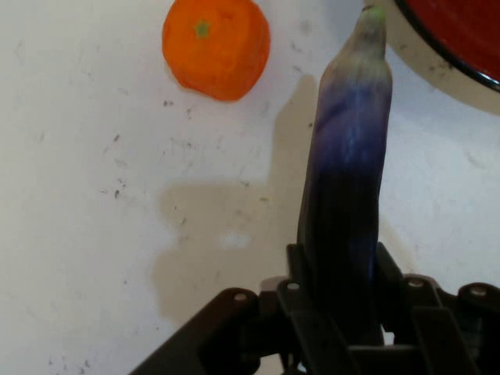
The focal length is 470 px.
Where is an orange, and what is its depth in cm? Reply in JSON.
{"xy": [216, 47], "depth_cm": 26.3}
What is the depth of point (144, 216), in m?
0.318
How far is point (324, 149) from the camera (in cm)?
16.3
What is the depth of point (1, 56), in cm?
33.2
